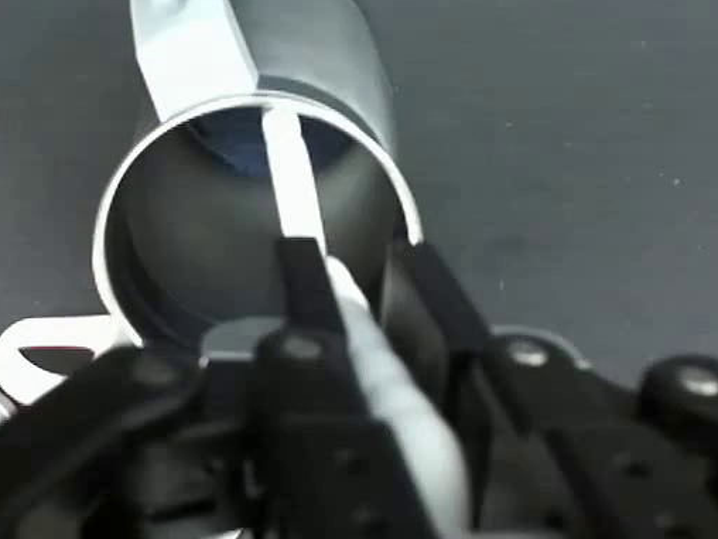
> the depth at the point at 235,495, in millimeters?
The point at 235,495 sits about 125 millimeters away.
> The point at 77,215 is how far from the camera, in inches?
It's about 19.6 inches away.
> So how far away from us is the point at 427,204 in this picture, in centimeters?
Around 50.7 centimeters.
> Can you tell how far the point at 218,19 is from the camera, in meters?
I'd estimate 0.250 meters.
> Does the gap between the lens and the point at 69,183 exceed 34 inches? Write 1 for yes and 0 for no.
0
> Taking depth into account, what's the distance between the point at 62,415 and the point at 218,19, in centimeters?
About 16.1 centimeters.
